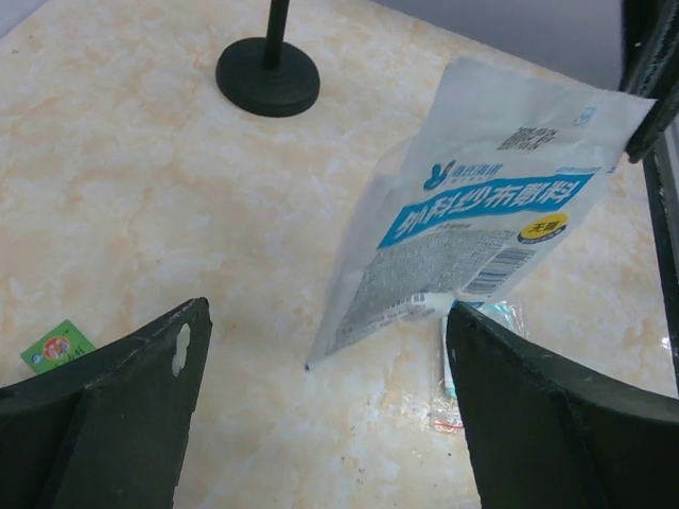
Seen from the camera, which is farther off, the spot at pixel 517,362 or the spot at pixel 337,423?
The spot at pixel 337,423 sits farther back.
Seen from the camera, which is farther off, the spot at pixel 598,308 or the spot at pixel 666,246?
The spot at pixel 666,246 sits farther back.
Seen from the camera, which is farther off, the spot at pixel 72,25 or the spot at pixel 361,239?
The spot at pixel 72,25 sits farther back.
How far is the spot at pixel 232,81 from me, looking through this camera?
I'd say 460 millimetres.
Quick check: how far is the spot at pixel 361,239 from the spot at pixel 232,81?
Around 392 millimetres.
